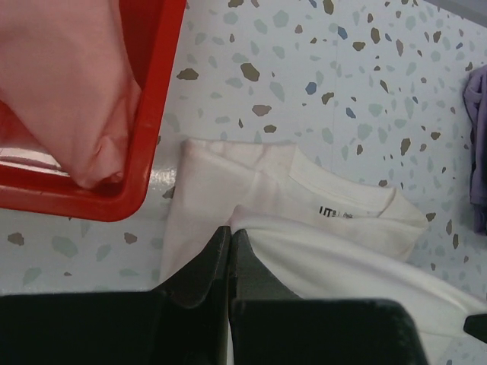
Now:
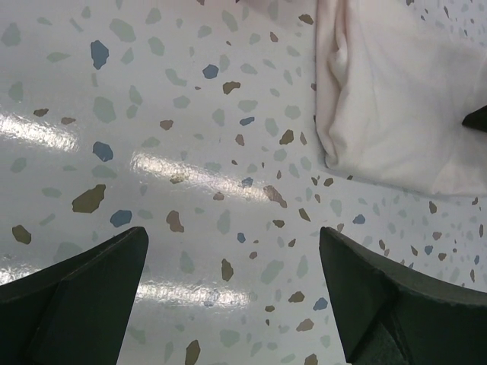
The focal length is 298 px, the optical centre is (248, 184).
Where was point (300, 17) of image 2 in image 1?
[164, 195]
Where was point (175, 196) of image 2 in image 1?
out of view
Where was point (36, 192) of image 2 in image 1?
out of view
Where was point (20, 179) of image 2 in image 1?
out of view
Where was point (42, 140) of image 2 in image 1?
out of view
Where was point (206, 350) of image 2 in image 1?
out of view
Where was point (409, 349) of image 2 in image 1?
on the gripper
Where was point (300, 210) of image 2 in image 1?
out of view
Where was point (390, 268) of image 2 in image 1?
on the gripper
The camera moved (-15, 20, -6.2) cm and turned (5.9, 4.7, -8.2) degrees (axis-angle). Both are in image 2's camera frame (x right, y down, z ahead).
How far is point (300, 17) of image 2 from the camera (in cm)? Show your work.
Match in image 1: (164, 195)
Lens distortion: small
Without the rotation = (164, 195) rotated by (-5.9, -4.7, 8.2) degrees = (133, 212)
Parallax in y = 212 − 17 = 195 px
Pixels from centre = 212 − 184 = 28 px
Depth = (focal length × move down − pixels from centre × move ahead) / parallax = (298 × 20 − 28 × (-6.2)) / 195 = (5960 − (-173.6)) / 195 = 6133.6 / 195 = 31.5 cm
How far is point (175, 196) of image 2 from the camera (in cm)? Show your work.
Match in image 1: out of view, so can't triangulate
Depth ≈ 24.1 cm
